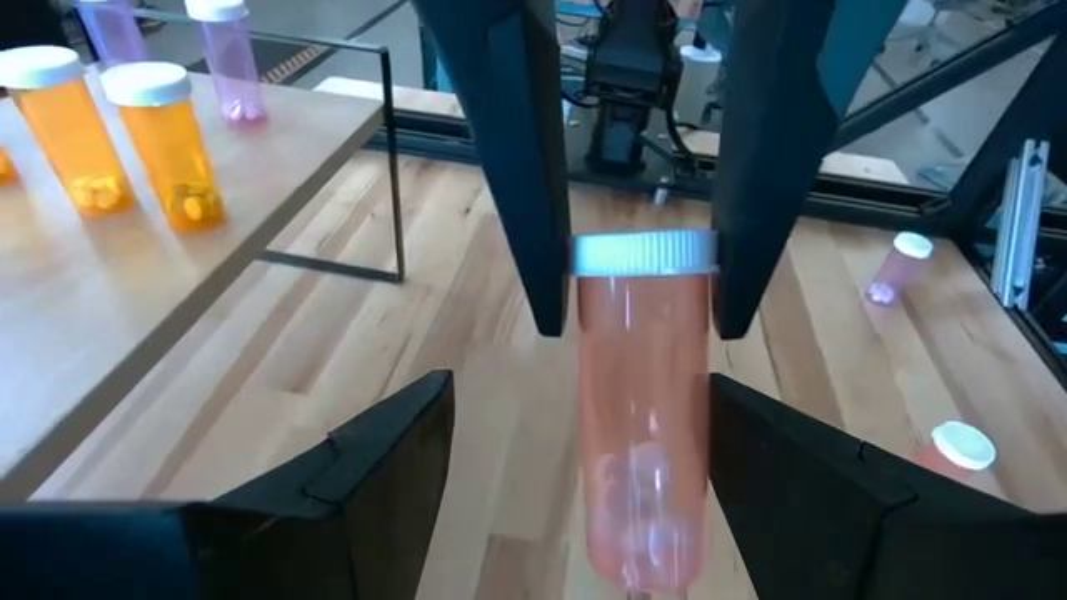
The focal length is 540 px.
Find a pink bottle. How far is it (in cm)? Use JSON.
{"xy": [642, 269], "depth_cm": 8.8}
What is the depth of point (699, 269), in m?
0.090
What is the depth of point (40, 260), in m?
0.206
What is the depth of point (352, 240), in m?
0.474
